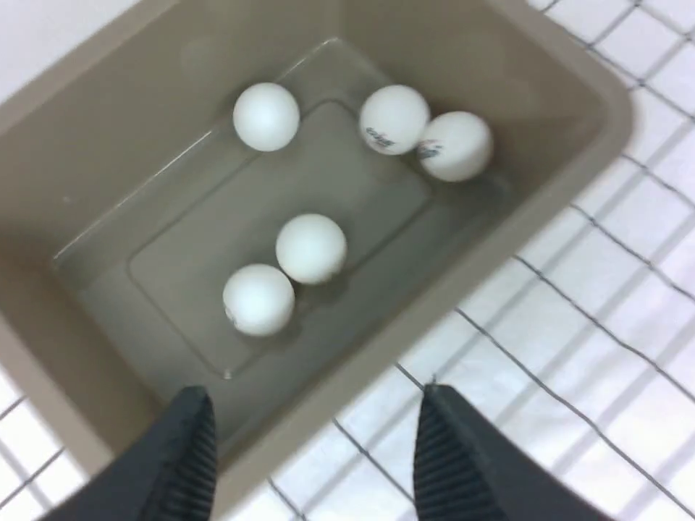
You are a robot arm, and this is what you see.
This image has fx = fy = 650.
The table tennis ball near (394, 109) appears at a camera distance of 36.3cm.
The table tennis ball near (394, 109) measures 3.7cm across.
